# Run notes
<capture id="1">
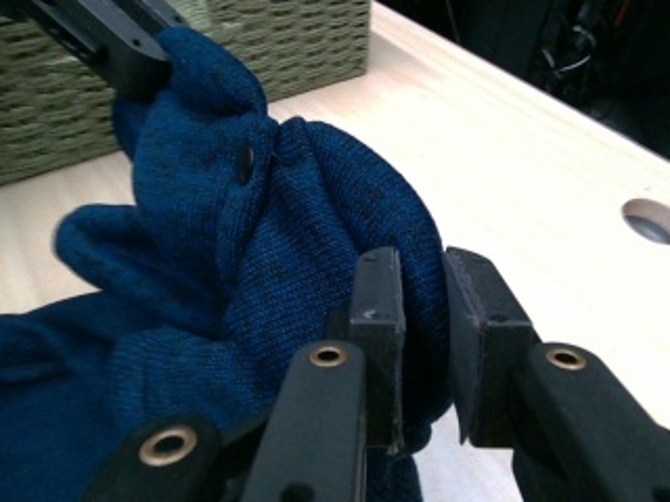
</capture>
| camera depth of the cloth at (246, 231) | 0.105 m. |
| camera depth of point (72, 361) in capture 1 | 0.212 m. |
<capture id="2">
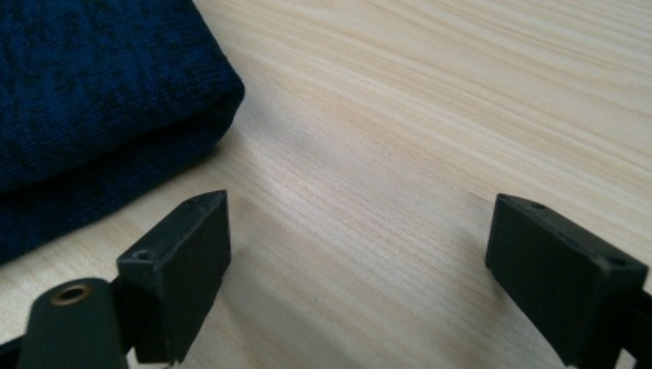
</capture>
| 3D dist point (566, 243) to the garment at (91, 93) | 0.133 m. |
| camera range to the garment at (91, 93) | 0.104 m. |
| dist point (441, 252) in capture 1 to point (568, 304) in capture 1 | 0.209 m. |
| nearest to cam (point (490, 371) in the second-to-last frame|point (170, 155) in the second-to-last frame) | Point (490, 371) in the second-to-last frame. |
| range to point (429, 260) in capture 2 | 0.106 m. |
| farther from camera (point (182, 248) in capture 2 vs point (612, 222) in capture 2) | Point (612, 222) in capture 2. |
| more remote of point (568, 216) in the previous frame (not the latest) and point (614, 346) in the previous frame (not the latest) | Point (568, 216) in the previous frame (not the latest). |
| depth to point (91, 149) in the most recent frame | 0.107 m. |
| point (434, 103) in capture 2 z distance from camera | 0.136 m. |
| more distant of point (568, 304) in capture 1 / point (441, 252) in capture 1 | Point (568, 304) in capture 1. |
